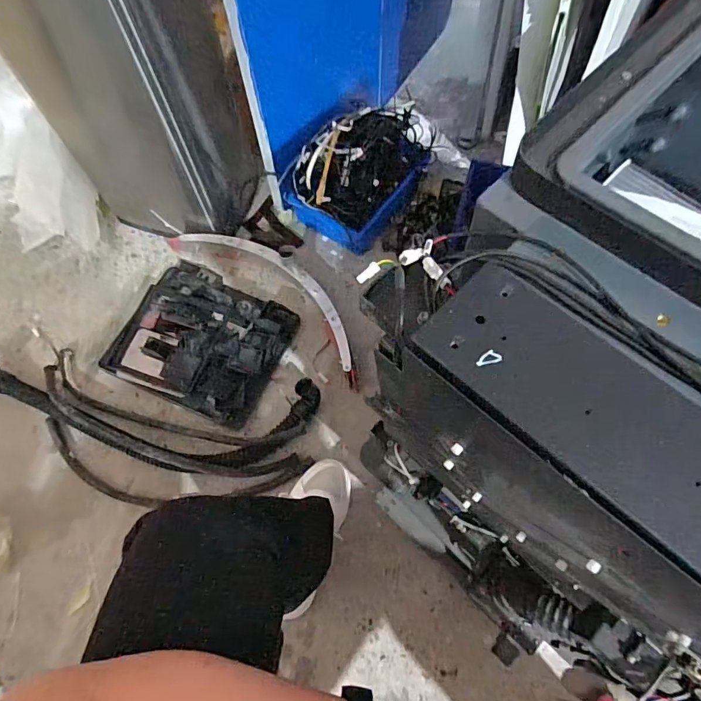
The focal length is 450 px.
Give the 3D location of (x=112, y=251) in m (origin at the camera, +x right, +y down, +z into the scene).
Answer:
(-0.561, -0.229, 1.099)

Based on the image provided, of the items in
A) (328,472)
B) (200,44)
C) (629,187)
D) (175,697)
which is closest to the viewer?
(175,697)

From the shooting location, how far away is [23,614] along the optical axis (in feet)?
2.542

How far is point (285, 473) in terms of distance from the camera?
2.767ft

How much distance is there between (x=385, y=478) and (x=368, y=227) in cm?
58.6

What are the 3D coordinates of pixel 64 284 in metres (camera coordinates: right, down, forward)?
(-0.658, -0.149, 1.069)

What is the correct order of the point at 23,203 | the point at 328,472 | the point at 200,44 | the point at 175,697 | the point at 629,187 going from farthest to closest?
1. the point at 23,203
2. the point at 200,44
3. the point at 328,472
4. the point at 629,187
5. the point at 175,697

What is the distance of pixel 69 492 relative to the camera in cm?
85.8

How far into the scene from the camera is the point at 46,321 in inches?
40.48

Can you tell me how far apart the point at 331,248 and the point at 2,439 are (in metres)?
0.782

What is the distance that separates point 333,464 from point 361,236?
0.504 metres

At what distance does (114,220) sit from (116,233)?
1.23 inches

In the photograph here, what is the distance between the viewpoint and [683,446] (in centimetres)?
25.6

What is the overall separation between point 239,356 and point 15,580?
0.556 meters

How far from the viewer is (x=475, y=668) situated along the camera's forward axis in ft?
2.243

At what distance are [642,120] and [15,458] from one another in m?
1.149

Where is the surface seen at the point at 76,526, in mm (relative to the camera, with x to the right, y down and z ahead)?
(-515, 332, 840)

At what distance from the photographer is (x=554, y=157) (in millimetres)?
351

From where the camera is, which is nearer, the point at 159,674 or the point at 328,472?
the point at 159,674

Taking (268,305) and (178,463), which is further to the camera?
(268,305)

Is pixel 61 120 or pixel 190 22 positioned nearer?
pixel 190 22

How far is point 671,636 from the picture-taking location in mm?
291

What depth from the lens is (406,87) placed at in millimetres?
1306
